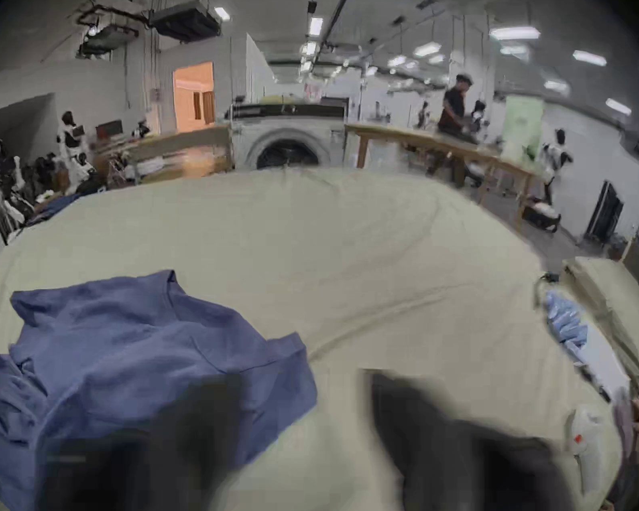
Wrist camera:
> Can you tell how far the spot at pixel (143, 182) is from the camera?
approximately 129.9 cm
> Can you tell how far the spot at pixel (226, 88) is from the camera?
approximately 437.9 cm
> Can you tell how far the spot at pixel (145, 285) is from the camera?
approximately 23.3 cm
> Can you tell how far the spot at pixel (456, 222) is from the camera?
approximately 51.0 cm
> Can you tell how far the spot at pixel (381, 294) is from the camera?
approximately 28.6 cm
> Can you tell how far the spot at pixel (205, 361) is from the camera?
approximately 12.7 cm
